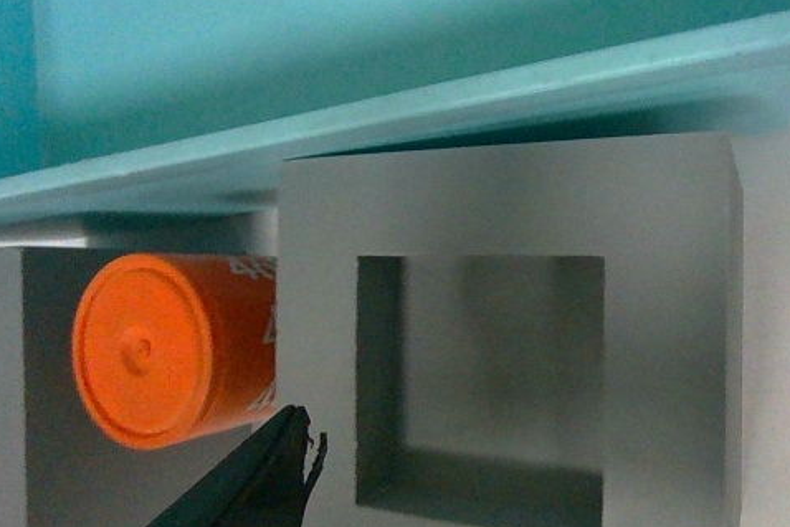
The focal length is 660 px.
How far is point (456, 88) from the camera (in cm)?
10.8
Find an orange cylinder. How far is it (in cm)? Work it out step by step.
Pixel: (176, 331)
Opposite edges: (174, 255), (174, 441)
Span in the image = 441 − 255 = 186 px
Real span ≈ 4.5 cm
Depth = focal length × real span / span in the image = 660 × 4.5 / 186 = 16.0 cm
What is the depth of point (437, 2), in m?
0.22
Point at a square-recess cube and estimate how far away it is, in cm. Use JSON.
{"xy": [473, 503], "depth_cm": 13.6}
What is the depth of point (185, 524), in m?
0.07
